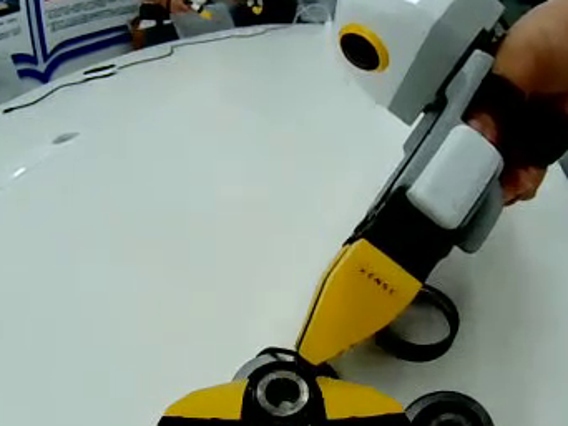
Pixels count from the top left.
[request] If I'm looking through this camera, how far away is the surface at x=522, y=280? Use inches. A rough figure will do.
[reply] 7 in
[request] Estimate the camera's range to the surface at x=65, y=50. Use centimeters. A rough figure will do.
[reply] 180 cm
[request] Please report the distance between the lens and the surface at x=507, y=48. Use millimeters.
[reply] 115 mm
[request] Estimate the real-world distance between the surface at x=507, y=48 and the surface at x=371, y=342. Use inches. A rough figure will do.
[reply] 6 in
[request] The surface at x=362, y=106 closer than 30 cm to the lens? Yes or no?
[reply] No
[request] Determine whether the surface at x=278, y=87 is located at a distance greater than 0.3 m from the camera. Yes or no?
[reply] Yes
